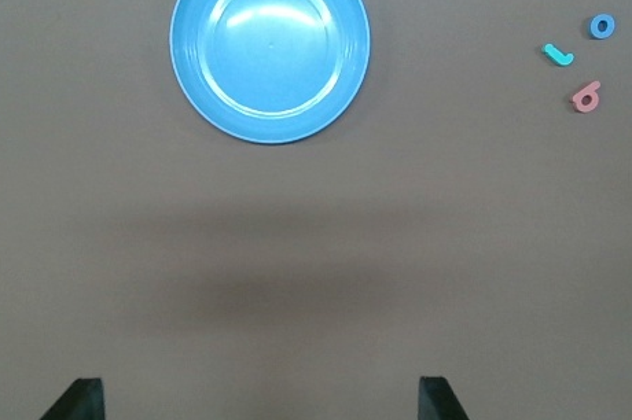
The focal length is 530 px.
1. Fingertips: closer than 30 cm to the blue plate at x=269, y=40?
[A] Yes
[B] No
B
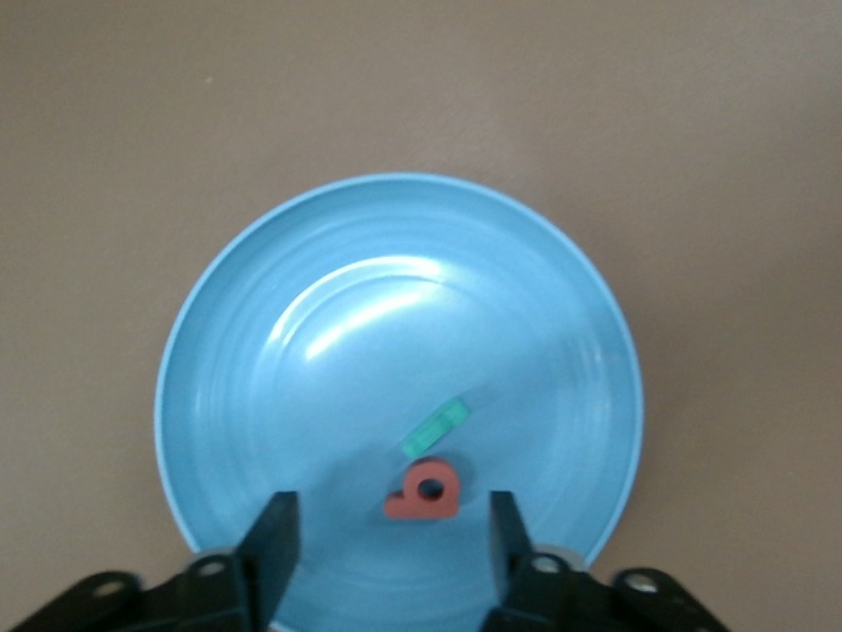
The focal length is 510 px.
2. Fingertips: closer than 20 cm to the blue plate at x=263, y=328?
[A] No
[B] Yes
B
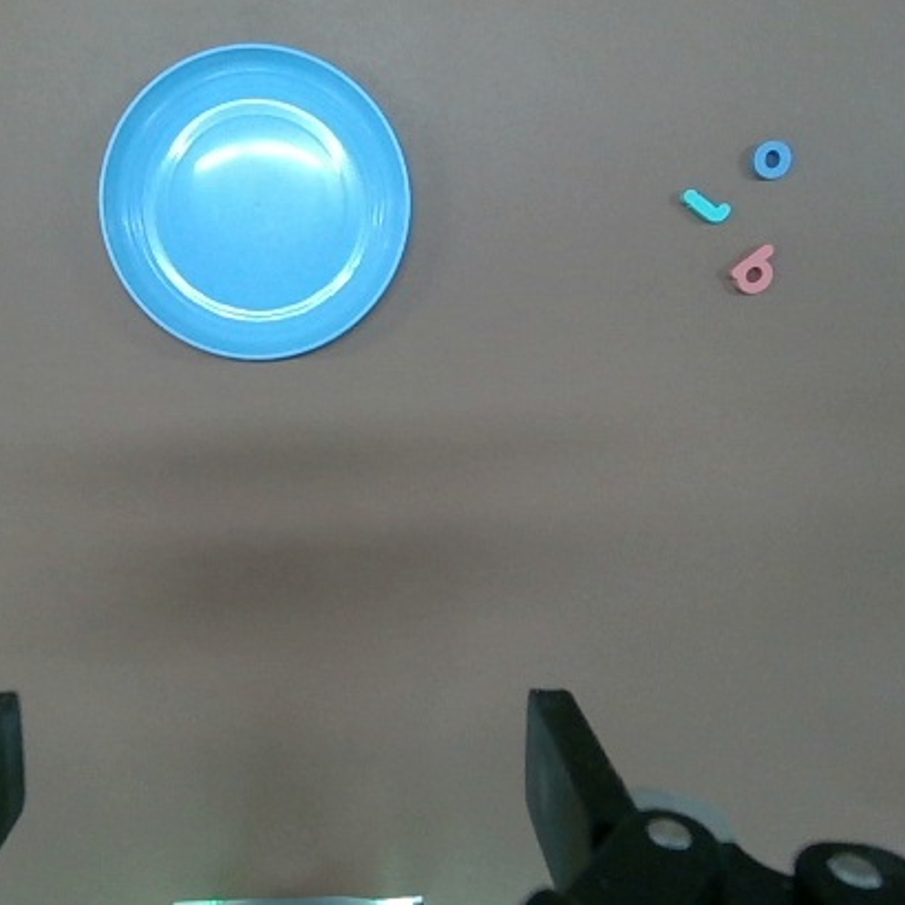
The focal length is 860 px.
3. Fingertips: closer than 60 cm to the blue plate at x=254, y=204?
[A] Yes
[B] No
A
